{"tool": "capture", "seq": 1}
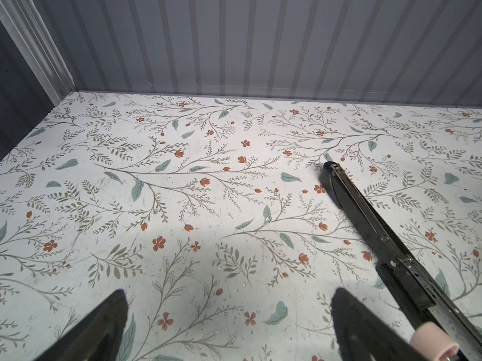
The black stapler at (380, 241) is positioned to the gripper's right.
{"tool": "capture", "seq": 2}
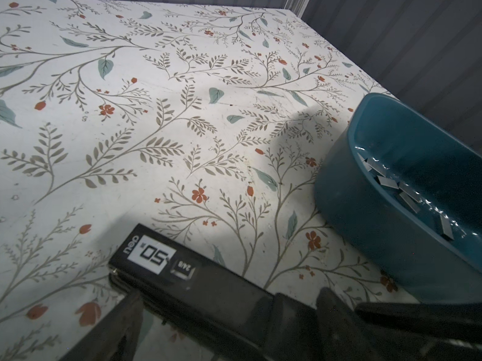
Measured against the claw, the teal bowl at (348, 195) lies right.
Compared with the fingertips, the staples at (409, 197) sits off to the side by 21.4 centimetres to the right.
